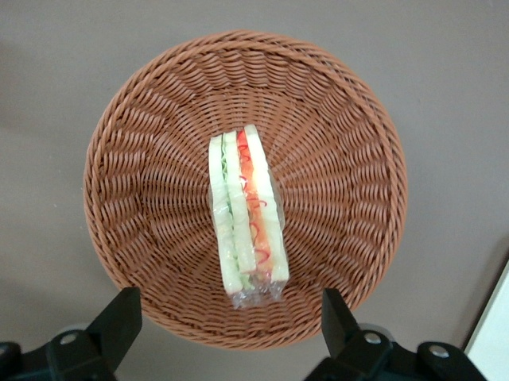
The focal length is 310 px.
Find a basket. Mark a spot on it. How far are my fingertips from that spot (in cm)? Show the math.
Where the fingertips would meet: pixel (233, 293), depth ≈ 16.3 cm
Basket: pixel (329, 136), depth ≈ 30.8 cm
Forward = object depth - fingertip depth = 30.8 - 16.3 = 14.5 cm
Right of the fingertips ≈ 8.5 cm
Down from the fingertips ≈ -11.0 cm
Straight-line distance = sqrt(forward^2 + right^2 + down^2) = sqrt(14.5^2 + 8.5^2 + (-11.0)^2) = 20.1 cm
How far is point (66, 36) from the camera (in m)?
0.31
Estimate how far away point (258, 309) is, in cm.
32.3
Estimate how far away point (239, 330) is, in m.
0.31
